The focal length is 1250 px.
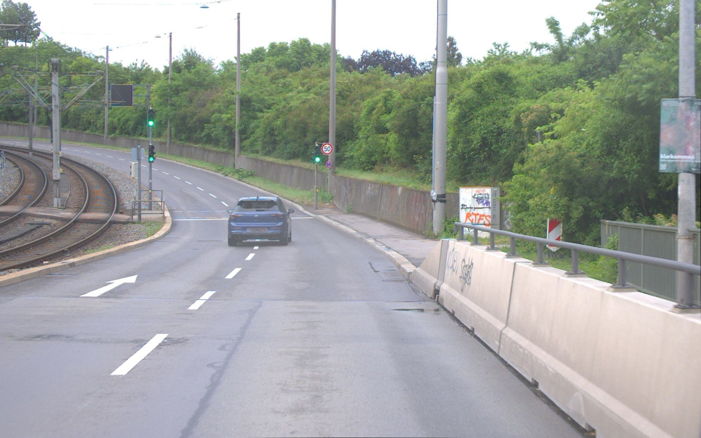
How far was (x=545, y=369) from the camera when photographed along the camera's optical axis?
9954 mm

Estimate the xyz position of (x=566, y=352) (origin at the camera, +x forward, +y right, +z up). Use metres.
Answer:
(9.43, 1.64, -1.03)

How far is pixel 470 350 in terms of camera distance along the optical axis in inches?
489

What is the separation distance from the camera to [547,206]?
80.6 feet

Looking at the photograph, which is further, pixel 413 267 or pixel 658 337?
pixel 413 267

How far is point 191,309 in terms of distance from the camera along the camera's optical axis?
16.5 m

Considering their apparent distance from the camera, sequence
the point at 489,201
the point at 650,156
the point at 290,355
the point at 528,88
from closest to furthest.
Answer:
the point at 290,355 < the point at 650,156 < the point at 489,201 < the point at 528,88

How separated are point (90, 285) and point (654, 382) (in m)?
14.4

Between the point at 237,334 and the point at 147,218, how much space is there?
38.5 meters

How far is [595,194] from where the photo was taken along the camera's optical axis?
80.2 ft

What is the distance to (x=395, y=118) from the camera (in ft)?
171

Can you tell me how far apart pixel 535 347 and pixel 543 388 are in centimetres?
60

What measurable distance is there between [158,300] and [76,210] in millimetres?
38932

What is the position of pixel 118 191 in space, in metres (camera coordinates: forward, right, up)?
(71.77, -13.20, 1.30)

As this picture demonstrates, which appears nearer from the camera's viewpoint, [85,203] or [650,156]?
[650,156]

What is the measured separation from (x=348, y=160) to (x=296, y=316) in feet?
181

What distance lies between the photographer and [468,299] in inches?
608

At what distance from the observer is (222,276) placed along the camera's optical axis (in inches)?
890

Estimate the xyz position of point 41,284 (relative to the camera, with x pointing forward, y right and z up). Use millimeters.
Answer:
(20289, -4982, -1130)

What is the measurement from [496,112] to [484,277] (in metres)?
25.4

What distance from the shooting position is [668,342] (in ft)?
22.2

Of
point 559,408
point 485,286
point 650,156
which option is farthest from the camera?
point 650,156

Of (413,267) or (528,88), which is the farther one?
(528,88)
